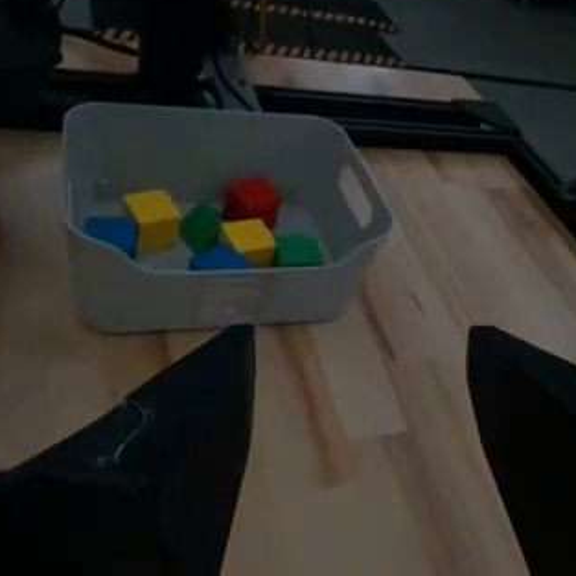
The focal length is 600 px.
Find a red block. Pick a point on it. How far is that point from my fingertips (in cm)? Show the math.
Where the fingertips would meet: at (366, 349), depth: about 10.9 cm
Red block: at (253, 195), depth: about 43.7 cm
Ahead = object depth - fingertip depth = 43.7 - 10.9 = 32.8 cm
Right of the fingertips: about -5.1 cm
Down from the fingertips: about -5.6 cm
Distance = sqrt(ahead^2 + right^2 + down^2) = sqrt(32.8^2 + (-5.1)^2 + (-5.6)^2) = 33.7 cm
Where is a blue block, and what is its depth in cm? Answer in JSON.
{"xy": [122, 227], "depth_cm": 38.5}
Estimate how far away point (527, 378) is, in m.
0.083
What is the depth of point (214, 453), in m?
0.079
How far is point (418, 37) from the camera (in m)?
3.241
